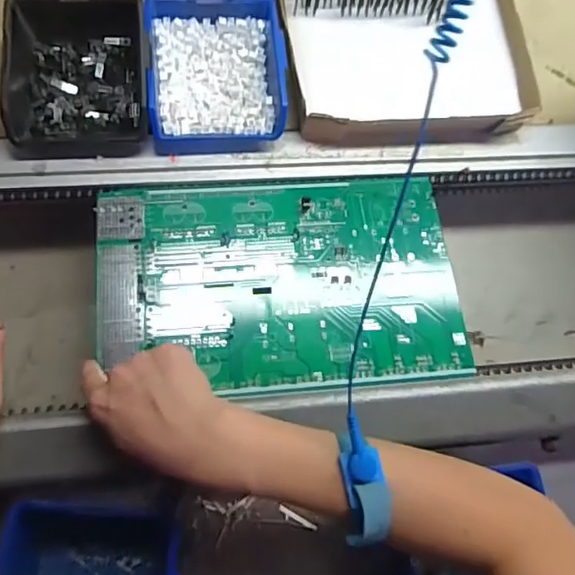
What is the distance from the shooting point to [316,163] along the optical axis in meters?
0.520

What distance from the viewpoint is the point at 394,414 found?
46.0 centimetres

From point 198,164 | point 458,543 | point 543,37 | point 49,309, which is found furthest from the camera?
point 543,37

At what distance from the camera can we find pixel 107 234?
47.6 centimetres

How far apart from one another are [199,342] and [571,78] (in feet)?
1.582

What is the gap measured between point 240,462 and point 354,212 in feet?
0.829

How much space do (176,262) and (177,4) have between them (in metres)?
0.231

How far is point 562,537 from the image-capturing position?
0.356 metres

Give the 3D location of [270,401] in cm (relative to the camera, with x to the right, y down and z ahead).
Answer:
(-1.5, 8.7, 45.5)

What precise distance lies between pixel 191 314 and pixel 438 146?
282mm

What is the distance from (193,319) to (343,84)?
0.255 meters

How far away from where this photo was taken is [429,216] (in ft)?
1.741

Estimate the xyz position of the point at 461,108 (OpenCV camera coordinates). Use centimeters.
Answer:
(16.9, -17.6, 55.1)

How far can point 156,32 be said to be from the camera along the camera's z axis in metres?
0.485

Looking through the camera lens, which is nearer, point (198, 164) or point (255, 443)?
point (255, 443)

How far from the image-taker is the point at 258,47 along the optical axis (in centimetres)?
50.4

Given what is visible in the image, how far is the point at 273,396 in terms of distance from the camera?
1.509 feet

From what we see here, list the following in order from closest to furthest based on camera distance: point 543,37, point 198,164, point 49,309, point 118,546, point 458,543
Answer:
point 458,543 → point 118,546 → point 198,164 → point 49,309 → point 543,37

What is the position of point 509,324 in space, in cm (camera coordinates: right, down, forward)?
(23.0, 3.6, 61.8)

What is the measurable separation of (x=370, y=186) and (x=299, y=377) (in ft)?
0.616

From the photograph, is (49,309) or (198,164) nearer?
(198,164)

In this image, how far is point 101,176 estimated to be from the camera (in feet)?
1.598

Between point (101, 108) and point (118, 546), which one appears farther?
point (101, 108)
